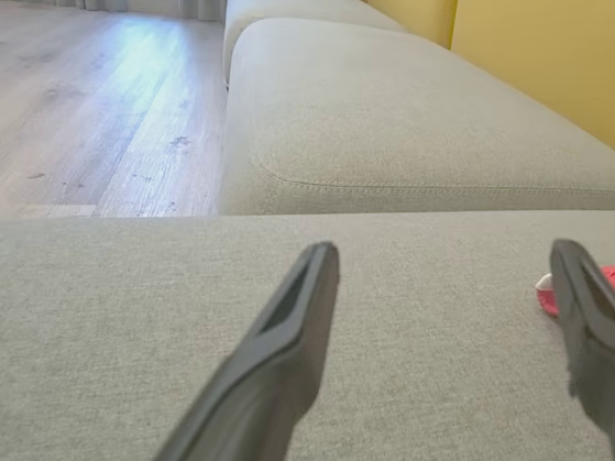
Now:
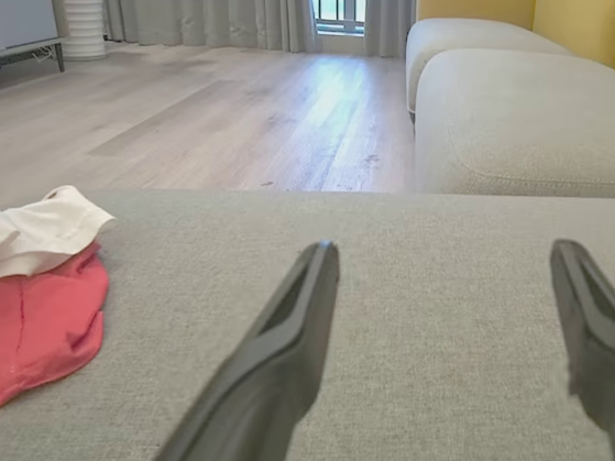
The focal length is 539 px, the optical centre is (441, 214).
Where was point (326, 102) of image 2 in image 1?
[126, 72]
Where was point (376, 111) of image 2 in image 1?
[190, 83]
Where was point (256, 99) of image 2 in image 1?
[35, 67]
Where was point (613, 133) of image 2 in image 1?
[439, 126]
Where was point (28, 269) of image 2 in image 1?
out of view
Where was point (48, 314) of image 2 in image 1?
out of view
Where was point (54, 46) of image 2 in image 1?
out of view
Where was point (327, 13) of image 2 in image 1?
out of view
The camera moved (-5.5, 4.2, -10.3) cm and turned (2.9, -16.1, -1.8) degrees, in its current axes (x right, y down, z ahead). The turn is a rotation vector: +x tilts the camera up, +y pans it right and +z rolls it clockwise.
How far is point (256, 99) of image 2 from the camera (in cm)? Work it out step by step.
In image 1: (35, 67)
Lens distortion: too large to triangulate
Depth ≈ 233.8 cm
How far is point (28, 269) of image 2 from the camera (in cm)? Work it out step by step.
In image 1: out of view, so can't triangulate
Depth ≈ 29.1 cm
